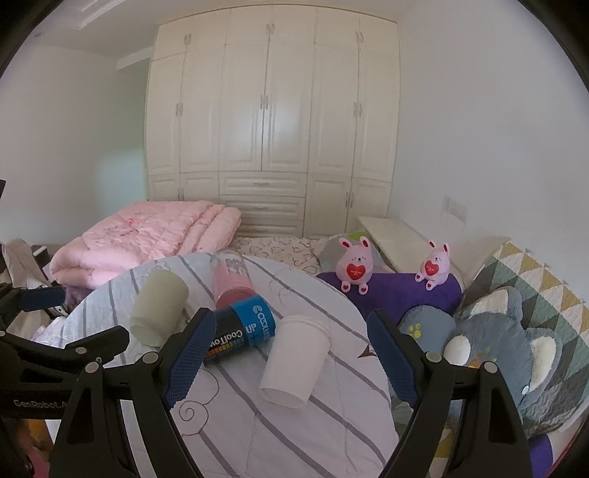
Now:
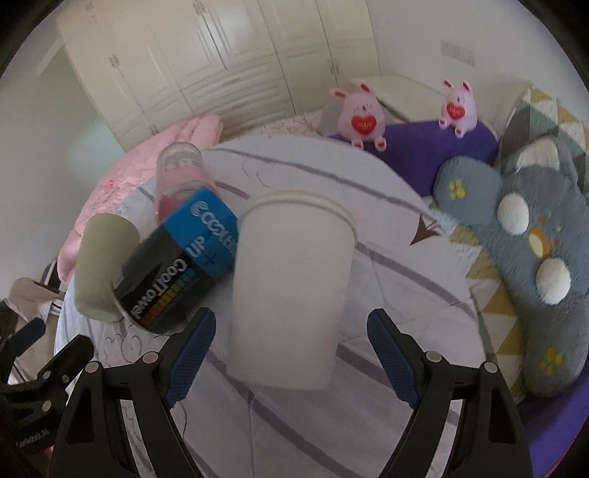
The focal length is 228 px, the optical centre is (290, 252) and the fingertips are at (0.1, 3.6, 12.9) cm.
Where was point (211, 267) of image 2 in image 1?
[252, 340]
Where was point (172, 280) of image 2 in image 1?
[231, 339]
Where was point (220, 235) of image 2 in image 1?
[264, 326]
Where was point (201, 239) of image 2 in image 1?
[254, 325]
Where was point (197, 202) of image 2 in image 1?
[257, 305]
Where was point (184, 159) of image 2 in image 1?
[241, 268]
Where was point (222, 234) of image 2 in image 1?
[265, 326]
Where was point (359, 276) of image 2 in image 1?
[327, 367]
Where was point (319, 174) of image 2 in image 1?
[317, 308]
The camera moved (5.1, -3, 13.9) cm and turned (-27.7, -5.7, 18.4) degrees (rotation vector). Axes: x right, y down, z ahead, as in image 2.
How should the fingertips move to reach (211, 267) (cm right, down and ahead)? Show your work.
In image 1: (252, 340)
Lens distortion: small
With the camera's turn undone = (252, 340) rotated by (27.7, 5.7, -18.4) degrees = (287, 230)
Parallax in x = 287 - 211 = 76 px
Pixels from centre = 287 - 290 = -3 px
Depth = (focal length × move right - pixels from centre × move ahead) / parallax = (228 × 5.1 - (-3) × 13.9) / 76 = (1162.8 - (-41.7)) / 76 = 1204.5 / 76 = 15.8 cm
Right of the camera ≈ -5.7 cm
Down from the camera ≈ 1.1 cm
From the fingertips = (right, down, depth) - fingertips = (-5.7, 1.1, 15.8) - (0.1, 3.6, 12.9) = (-5.8, -2.5, 2.9) cm
Between the fingers? no
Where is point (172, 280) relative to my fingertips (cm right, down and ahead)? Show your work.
In image 1: (231, 339)
Lens distortion: too large to triangulate
Depth ≈ 13.5 cm
Right of the camera ≈ -7.7 cm
Down from the camera ≈ 1.8 cm
From the fingertips = (right, down, depth) - fingertips = (-7.7, 1.8, 13.5) - (0.1, 3.6, 12.9) = (-7.8, -1.8, 0.6) cm
Between the fingers? no
